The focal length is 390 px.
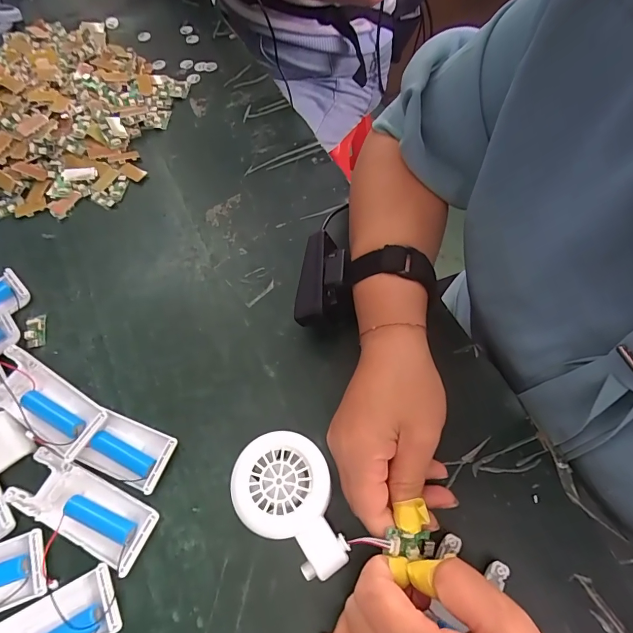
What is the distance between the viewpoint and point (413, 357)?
24.4cm

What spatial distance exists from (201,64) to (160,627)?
565 mm

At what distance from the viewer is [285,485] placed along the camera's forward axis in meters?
0.23

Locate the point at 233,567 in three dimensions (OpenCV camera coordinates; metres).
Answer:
(-0.054, 0.164, 0.257)

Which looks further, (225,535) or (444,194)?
(444,194)

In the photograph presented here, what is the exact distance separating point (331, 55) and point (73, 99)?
0.42m

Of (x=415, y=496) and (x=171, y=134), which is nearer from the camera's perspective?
(x=415, y=496)

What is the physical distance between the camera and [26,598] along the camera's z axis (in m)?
0.25

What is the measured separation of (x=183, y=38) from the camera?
1.707 feet

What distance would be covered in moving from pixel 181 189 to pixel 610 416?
40.0 cm

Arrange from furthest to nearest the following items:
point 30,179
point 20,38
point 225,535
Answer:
point 20,38 → point 30,179 → point 225,535

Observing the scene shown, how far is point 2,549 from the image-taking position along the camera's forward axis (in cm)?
25.7

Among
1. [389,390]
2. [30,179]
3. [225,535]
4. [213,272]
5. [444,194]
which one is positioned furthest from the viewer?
[30,179]

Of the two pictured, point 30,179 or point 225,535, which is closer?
point 225,535

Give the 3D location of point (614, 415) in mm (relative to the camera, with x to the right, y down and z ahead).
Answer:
(181, 60, 239)

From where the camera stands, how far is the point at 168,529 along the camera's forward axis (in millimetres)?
268

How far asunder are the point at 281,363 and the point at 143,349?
0.12 meters

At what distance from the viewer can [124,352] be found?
0.33 metres

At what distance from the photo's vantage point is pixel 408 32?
2.561 feet

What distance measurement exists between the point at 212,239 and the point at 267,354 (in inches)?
5.22

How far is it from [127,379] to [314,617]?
8.51 inches

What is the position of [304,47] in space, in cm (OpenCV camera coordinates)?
(-2.0, -44.7, 65.4)

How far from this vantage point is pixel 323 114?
2.320 feet
